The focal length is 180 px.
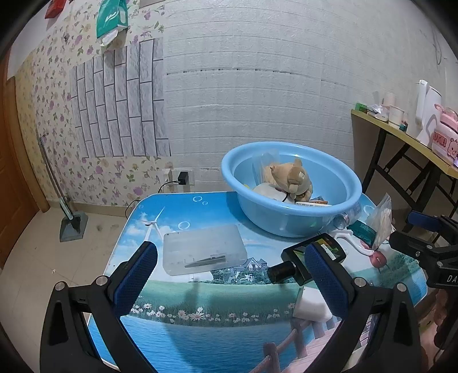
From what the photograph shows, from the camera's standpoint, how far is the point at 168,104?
67.8 cm

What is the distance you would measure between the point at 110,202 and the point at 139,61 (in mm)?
921

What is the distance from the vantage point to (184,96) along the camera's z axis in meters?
0.659

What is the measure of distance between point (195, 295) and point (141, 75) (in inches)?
33.06

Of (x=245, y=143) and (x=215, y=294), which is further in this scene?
(x=245, y=143)

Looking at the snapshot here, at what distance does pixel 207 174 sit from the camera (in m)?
0.884

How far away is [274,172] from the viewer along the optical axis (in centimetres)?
24.6

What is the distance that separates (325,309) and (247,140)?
2.395ft

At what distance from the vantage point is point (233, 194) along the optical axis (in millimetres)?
382

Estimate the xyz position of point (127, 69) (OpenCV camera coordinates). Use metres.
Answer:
(-0.470, -0.561, 0.561)

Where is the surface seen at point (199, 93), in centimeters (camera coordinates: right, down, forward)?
(-13.0, -41.8, 65.3)

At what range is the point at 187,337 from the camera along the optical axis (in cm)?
14.5

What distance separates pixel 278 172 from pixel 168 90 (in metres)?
0.663

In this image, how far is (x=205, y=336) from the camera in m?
0.147

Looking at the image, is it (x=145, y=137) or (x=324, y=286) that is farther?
(x=145, y=137)

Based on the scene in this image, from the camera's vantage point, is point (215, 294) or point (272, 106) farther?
point (272, 106)

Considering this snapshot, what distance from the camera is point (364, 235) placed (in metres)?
0.256
